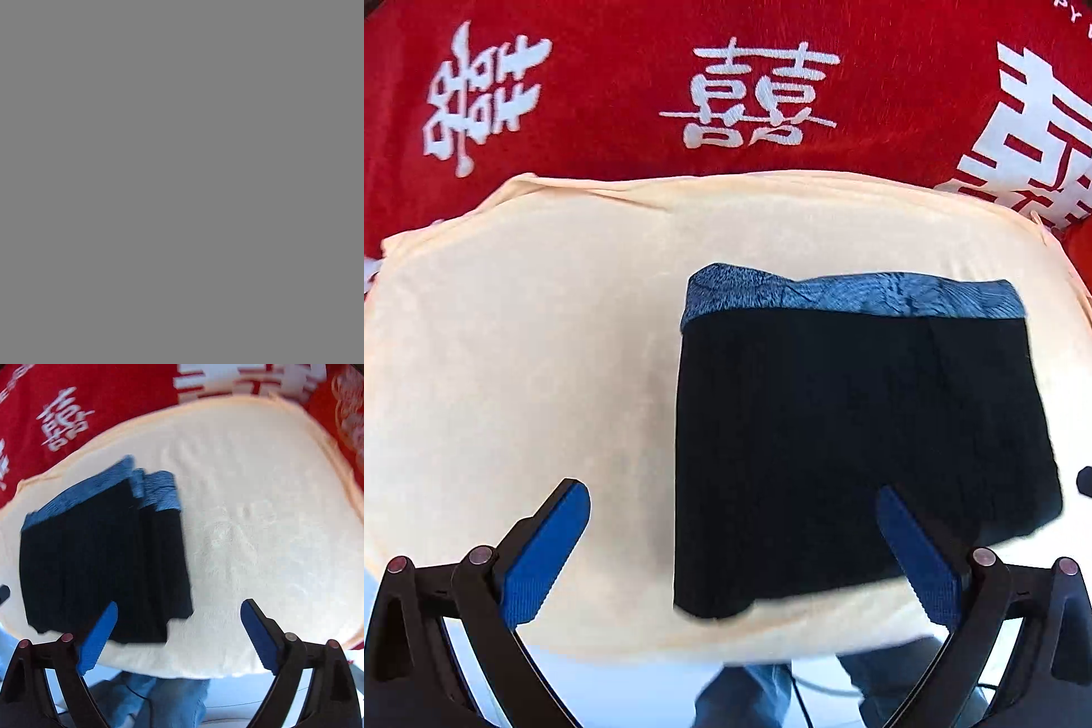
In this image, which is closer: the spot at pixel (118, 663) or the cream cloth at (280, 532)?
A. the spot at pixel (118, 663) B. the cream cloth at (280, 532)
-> B
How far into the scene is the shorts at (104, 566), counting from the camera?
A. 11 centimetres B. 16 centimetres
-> B
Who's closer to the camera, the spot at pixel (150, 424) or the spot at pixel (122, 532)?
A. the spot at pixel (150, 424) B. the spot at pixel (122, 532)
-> B
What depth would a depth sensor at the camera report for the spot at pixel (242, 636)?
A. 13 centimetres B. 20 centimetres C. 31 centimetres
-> B
